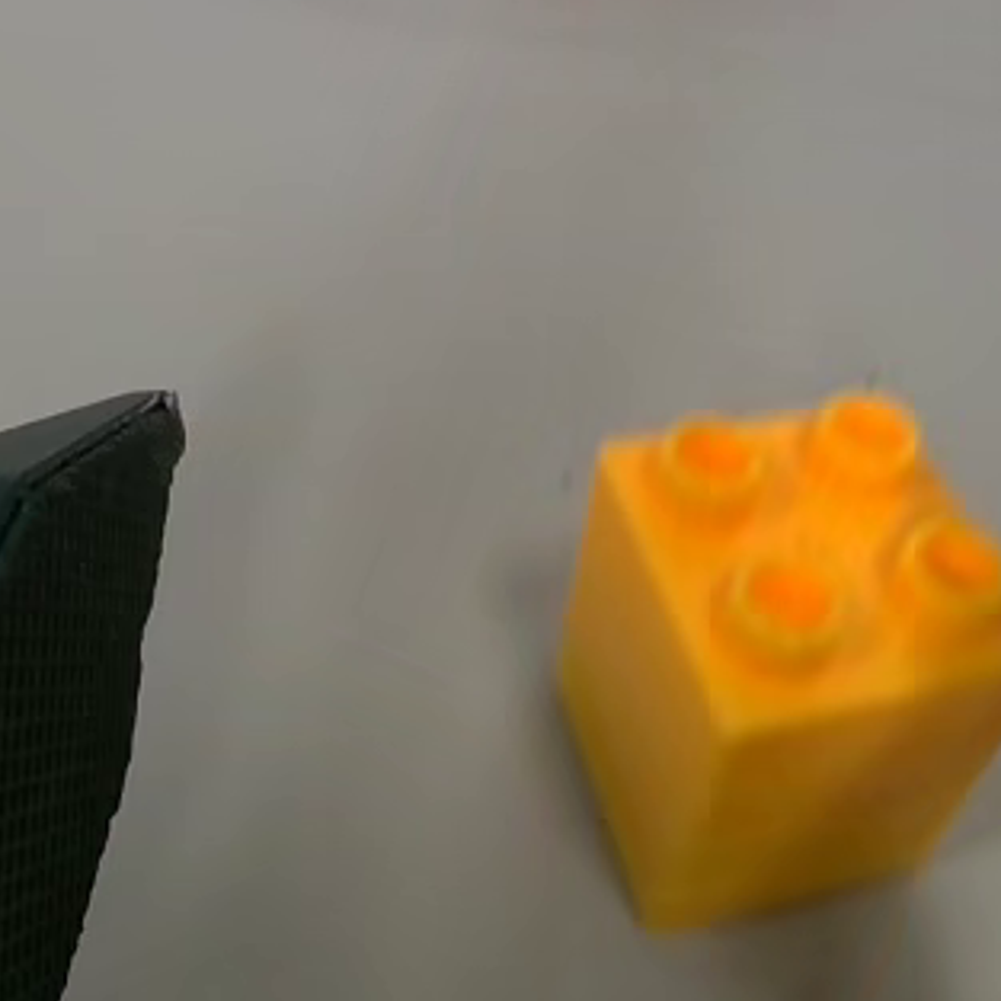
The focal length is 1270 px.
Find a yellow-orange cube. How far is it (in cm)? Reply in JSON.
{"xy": [807, 654], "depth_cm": 9.5}
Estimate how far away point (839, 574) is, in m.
0.101
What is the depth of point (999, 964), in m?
0.114
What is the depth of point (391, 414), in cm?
15.3
